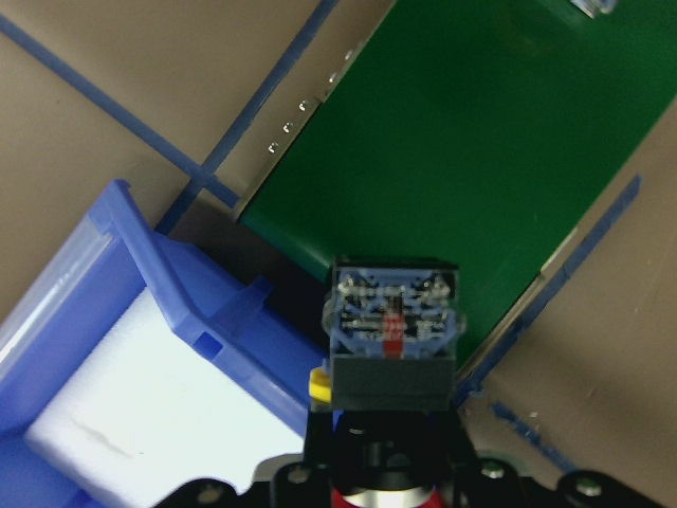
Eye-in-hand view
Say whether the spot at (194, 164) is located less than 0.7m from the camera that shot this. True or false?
True
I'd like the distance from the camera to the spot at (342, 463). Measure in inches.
About 5.3in
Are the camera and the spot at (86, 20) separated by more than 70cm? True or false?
False
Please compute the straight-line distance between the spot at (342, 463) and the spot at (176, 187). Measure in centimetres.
About 25.1cm
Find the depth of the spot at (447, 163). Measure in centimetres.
About 26.1cm
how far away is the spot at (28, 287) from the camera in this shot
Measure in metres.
About 0.342m
